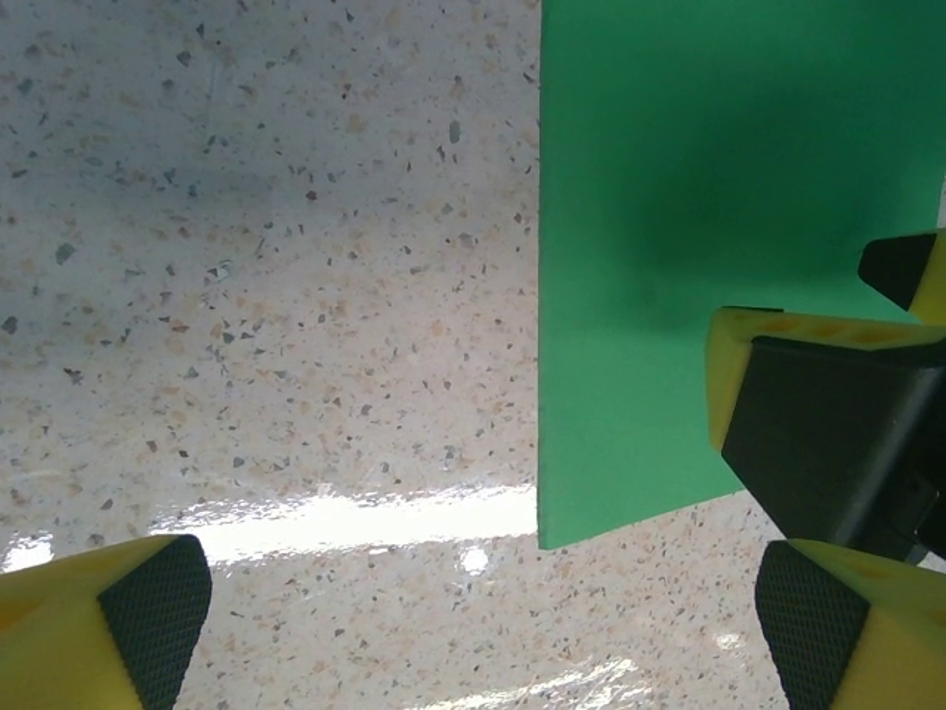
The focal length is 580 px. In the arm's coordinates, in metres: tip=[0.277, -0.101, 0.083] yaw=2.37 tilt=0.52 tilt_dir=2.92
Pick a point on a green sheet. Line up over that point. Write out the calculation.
Green sheet: pixel (733, 141)
Where the gripper would land: (365, 429)
Offset right in the picture ≈ 0.126 m
Offset up in the picture ≈ 0.082 m
Picture right, in the arm's axes = (cos(yaw), sin(yaw)) = (cos(2.37), sin(2.37)) = (-0.717, 0.697)
Picture up, in the arm's axes = (-sin(yaw), cos(yaw)) = (-0.697, -0.717)
Move = offset right × picture right + offset up × picture up = 0.126 × (-0.717, 0.697) + 0.082 × (-0.697, -0.717) = (-0.147, 0.029) m
Target = tip + move = (0.277, -0.101) + (-0.147, 0.029) = (0.130, -0.072) m
Length of the move = √((-0.147)² + 0.029²) = 0.150 m
Already lined up (within 0.02 m)? 0.150 ≥ 0.02, so no
